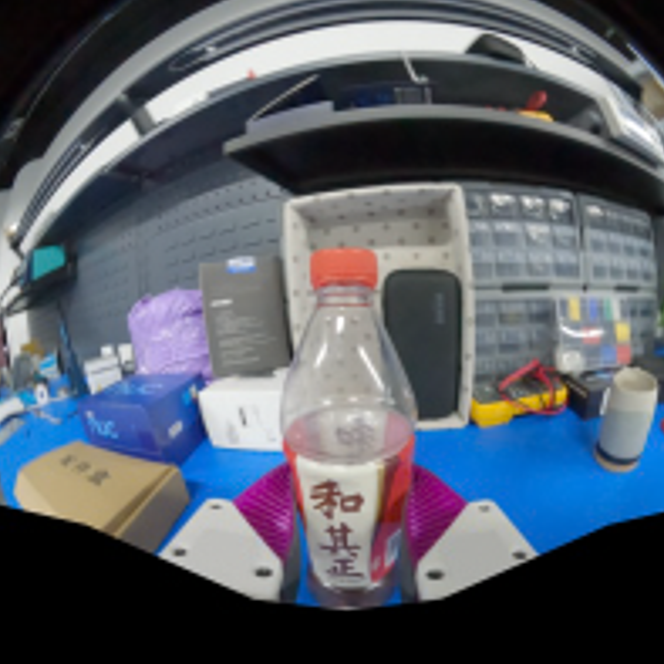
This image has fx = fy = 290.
### Is the surface at <187, 187> more remote from the camera than the white pegboard panel at pixel <423, 251>?
Yes.

### Compute the depth of the blue table at pixel <510, 473> in camera coordinates. Use a full sentence.
The blue table at pixel <510, 473> lies at roughly 0.259 m from the camera.

### What is the Euclidean distance between the surface at <112, 433> and the white pegboard panel at pixel <423, 251>? Use a full sentence.
A straight line from the surface at <112, 433> to the white pegboard panel at pixel <423, 251> would be 0.557 m long.

